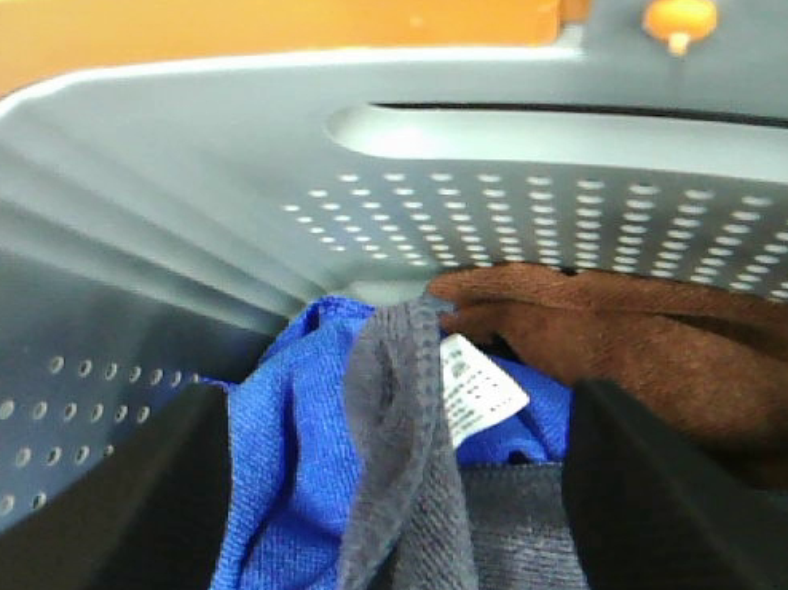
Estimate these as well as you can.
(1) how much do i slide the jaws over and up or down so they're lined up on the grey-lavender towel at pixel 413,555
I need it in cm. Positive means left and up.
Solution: (-0.4, -3.6)
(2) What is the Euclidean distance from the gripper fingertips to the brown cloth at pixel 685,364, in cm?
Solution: 11.2
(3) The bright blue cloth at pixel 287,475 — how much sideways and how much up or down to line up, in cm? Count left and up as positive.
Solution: (2.4, -4.8)
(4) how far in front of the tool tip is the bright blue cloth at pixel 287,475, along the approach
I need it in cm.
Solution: 5.3
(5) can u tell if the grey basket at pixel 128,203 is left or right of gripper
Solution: left
